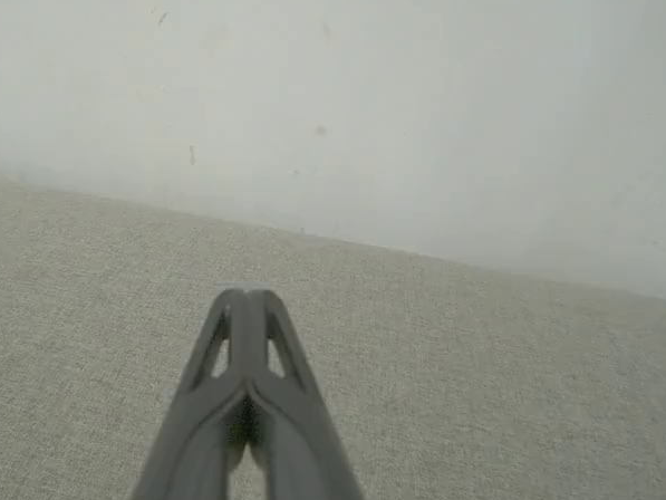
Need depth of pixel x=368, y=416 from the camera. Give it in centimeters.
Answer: 28.5
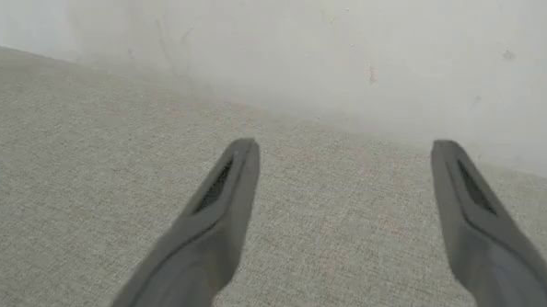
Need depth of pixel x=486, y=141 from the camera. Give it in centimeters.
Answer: 42.3
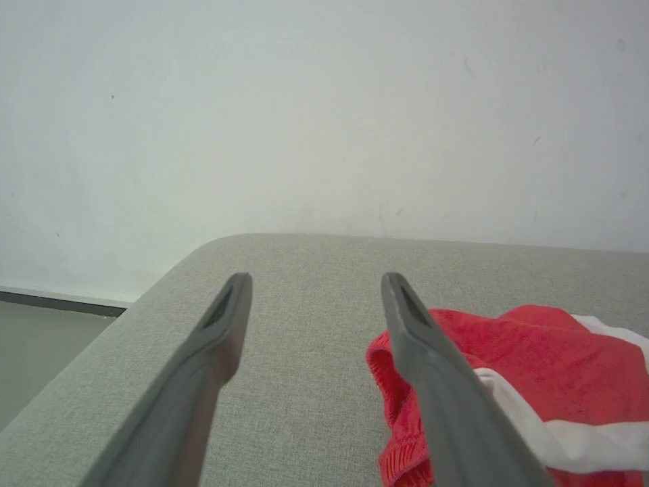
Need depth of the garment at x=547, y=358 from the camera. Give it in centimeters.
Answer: 18.5
